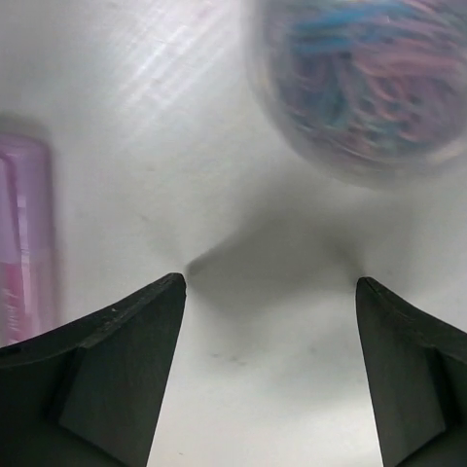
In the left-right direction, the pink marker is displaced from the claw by 3.4 in left.
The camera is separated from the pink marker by 5.0 in.
